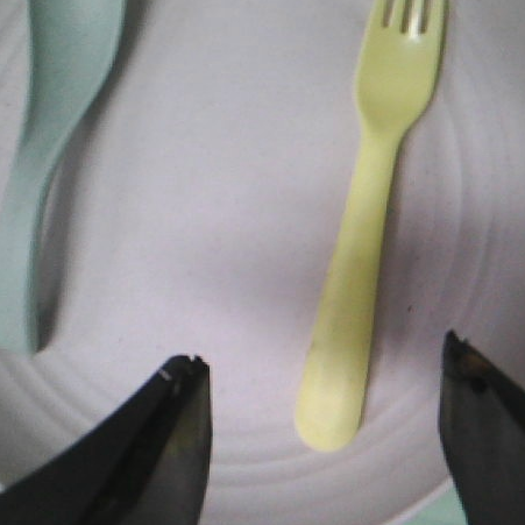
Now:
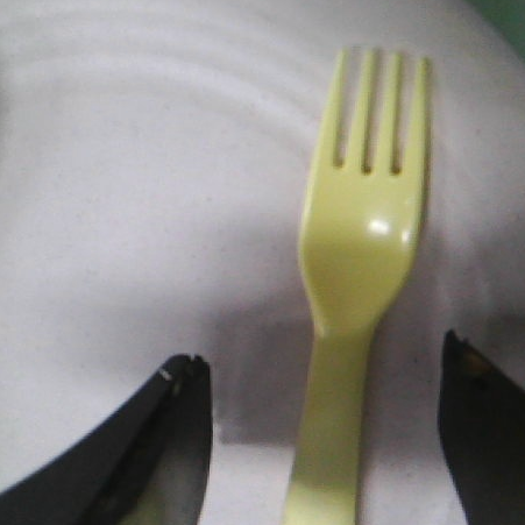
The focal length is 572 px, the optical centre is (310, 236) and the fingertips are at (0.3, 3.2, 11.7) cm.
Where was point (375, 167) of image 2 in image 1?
[409, 28]
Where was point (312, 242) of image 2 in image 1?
[363, 77]
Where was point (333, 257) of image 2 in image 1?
[377, 89]
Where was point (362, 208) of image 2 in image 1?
[398, 54]
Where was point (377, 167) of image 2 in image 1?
[411, 28]
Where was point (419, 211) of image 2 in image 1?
[437, 59]
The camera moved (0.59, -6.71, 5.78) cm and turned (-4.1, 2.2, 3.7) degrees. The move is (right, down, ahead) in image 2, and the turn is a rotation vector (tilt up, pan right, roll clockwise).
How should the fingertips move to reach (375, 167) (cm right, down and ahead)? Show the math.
In image 1: (409, 28)
Lens distortion: small
Corrected for the turn = (409, 28) rotated by (4.1, -2.2, -3.7) degrees = (374, -24)
Disparity in y = -24 − 167 = -191 px
Pixels from centre = -24 − 236 = -260 px
Depth = (focal length × move down − pixels from centre × move ahead) ÷ disparity = (572 × (-6.71) − (-260) × 5.78) ÷ (-191) = (-3838.12 − (-1502.8)) ÷ (-191) = -2335.32 ÷ (-191) = 12.2 cm
Right of the camera = (x − centre x) × depth ÷ focal length = (375 − 310) × 12.2 ÷ 572 = 1.4 cm
Down from the camera = (y − centre y) × depth ÷ focal length = (167 − 236) × 12.2 ÷ 572 = -1.5 cm
Offset = (right, down, depth) − fingertips = (1.4, -1.5, 12.2) − (0.3, 3.2, 11.7) = (1.1, -4.7, 0.5) cm
Between the fingers? no
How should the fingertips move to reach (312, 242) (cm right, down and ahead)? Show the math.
In image 1: (363, 77)
Lens distortion: small
Corrected for the turn = (363, 77) rotated by (4.1, -2.2, -3.7) degrees = (330, 30)
Disparity in y = 30 − 242 = -212 px
Pixels from centre = 30 − 236 = -206 px
Depth = (focal length × move down − pixels from centre × move ahead) ÷ disparity = (572 × (-6.71) − (-206) × 5.78) ÷ (-212) = (-3838.12 − (-1190.68)) ÷ (-212) = -2647.44 ÷ (-212) = 12.5 cm
Right of the camera = (x − centre x) × depth ÷ focal length = (312 − 310) × 12.5 ÷ 572 = 0.0 cm
Down from the camera = (y − centre y) × depth ÷ focal length = (242 − 236) × 12.5 ÷ 572 = 0.1 cm
Offset = (right, down, depth) − fingertips = (0.0, 0.1, 12.5) − (0.3, 3.2, 11.7) = (-0.3, -3.1, 0.8) cm
Between the fingers? no
